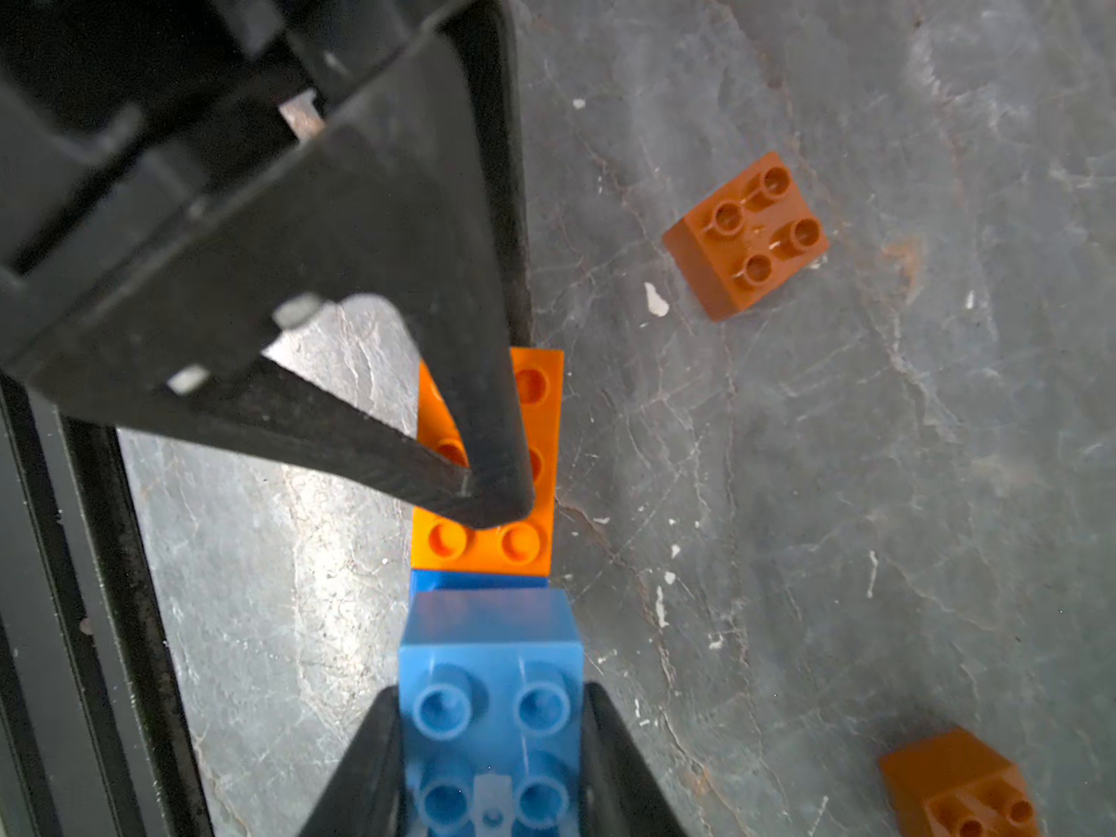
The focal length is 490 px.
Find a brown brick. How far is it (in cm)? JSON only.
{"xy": [747, 234], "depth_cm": 14.2}
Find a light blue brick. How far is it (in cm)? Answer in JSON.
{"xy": [488, 655], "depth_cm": 8.3}
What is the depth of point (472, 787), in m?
0.082
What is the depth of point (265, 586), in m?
0.170
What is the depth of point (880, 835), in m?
0.176
